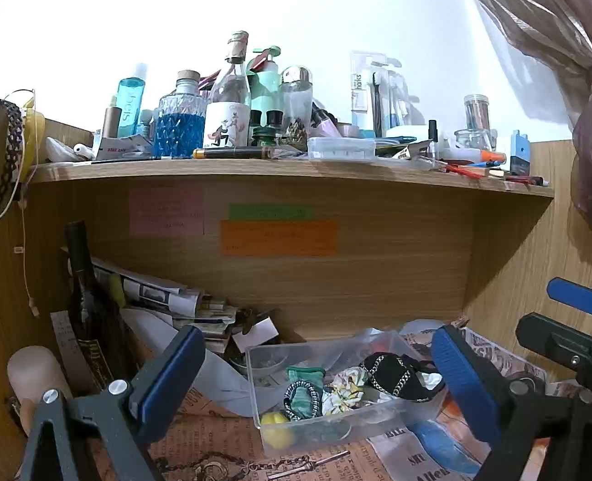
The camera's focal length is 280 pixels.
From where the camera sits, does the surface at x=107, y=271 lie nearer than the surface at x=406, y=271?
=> yes
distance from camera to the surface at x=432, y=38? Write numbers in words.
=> forty-six centimetres
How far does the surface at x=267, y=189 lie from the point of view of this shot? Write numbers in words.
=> forty-seven centimetres
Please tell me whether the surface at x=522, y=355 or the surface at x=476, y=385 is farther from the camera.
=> the surface at x=522, y=355
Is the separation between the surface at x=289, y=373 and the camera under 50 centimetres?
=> yes
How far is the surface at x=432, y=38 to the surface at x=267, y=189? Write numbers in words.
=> fifty-two centimetres
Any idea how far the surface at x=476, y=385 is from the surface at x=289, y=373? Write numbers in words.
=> thirty-four centimetres
